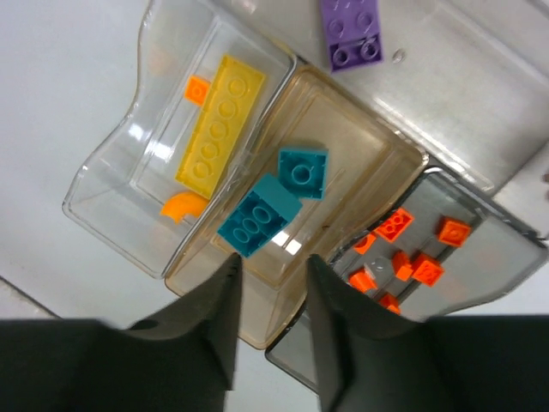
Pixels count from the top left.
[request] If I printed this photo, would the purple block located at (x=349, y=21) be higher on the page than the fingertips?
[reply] yes
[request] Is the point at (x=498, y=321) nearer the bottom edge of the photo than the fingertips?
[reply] yes
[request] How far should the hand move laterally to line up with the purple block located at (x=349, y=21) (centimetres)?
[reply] right 4.4 centimetres
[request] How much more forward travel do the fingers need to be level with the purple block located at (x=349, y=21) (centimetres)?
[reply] 12.5 centimetres
